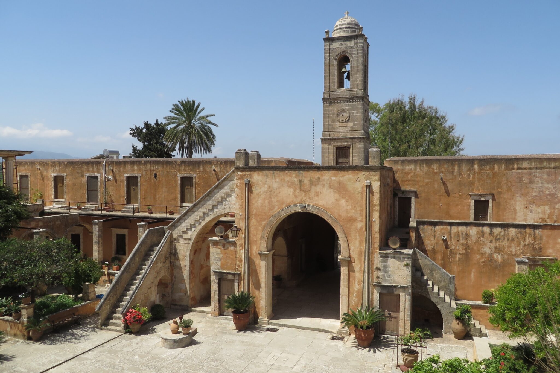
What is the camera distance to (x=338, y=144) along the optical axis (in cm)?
2378

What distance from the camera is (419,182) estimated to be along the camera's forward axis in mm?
21641

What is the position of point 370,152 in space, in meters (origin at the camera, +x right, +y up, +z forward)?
(3.78, 1.43, 16.39)

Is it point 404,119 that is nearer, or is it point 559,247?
point 559,247

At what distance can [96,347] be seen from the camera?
15.5 m

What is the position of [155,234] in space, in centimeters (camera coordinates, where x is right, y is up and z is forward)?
(-644, -251, 2031)

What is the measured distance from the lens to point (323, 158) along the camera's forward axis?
23969 mm

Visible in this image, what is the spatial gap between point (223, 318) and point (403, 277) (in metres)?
8.60

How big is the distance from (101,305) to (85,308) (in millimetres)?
2083

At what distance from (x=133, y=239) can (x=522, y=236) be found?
74.0 ft

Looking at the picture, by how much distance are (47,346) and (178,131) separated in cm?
2508

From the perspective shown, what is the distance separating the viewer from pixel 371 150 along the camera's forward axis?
1633cm

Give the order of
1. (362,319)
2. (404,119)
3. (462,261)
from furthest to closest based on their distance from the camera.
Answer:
(404,119)
(462,261)
(362,319)

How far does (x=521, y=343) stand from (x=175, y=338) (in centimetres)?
1251

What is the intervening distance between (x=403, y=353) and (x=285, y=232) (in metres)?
10.1

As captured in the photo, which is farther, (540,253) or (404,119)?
(404,119)

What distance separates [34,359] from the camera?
14422mm

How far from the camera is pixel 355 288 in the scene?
16469mm

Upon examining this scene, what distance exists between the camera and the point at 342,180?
16.6 m

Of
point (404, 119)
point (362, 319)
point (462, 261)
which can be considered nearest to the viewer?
point (362, 319)

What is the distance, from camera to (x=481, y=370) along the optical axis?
415 inches

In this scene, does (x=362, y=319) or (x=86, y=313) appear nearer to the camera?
(x=362, y=319)

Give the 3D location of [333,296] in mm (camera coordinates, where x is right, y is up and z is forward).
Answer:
(2959, -6062, 21641)
